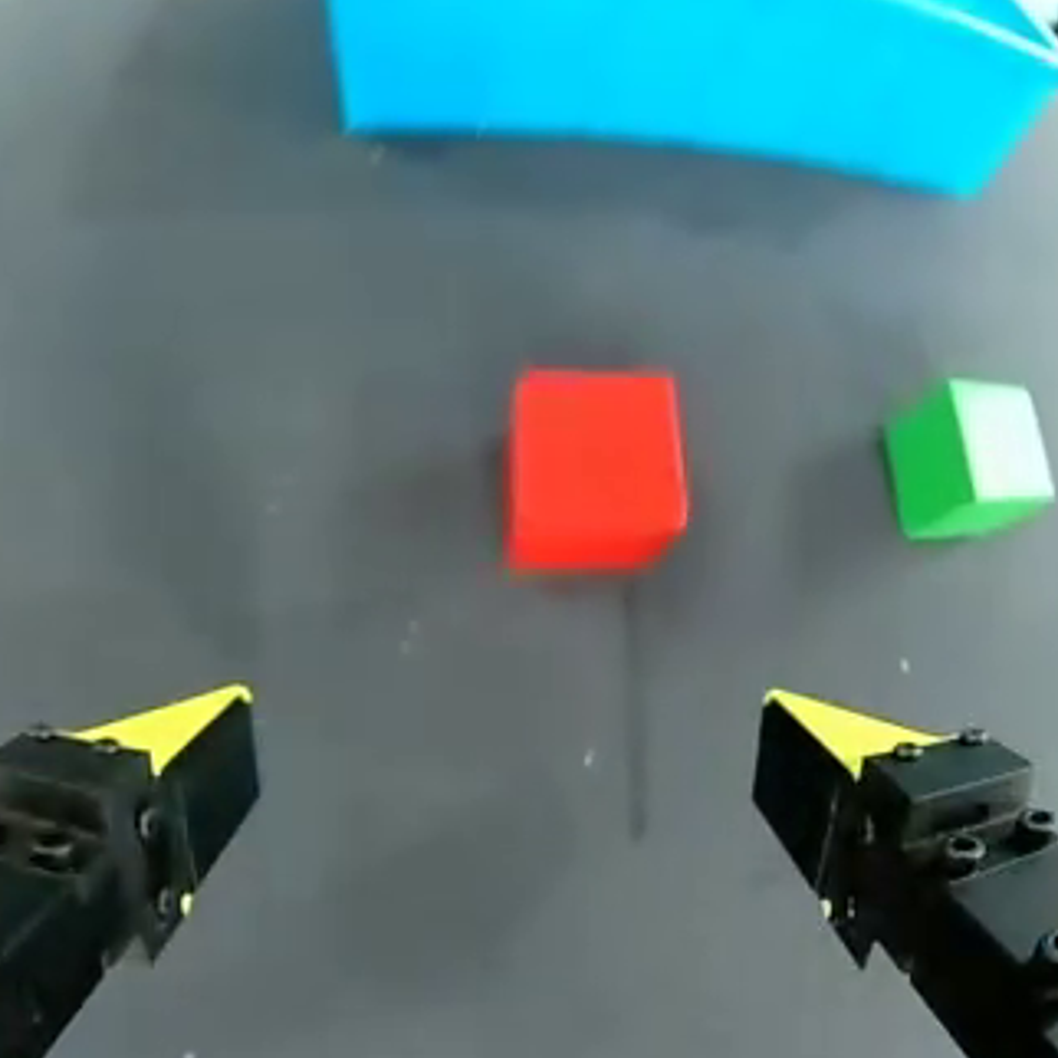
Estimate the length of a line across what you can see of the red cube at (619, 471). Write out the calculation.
Real span ≈ 3.0 cm
Edge pixels: (510, 471), (681, 471)
Apparent span = 681 - 510 = 171 px
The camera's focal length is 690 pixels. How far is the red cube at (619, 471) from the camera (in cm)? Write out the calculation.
Depth = focal length · real span / apparent span = 690 · 3.0 / 171 = 12.1 cm
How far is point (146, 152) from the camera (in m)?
0.177
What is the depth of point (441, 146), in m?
0.184
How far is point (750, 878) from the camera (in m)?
0.119
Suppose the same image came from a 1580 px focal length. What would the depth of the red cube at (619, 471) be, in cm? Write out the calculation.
Depth = focal length · real span / apparent span = 1580 · 3.0 / 171 = 27.7 cm
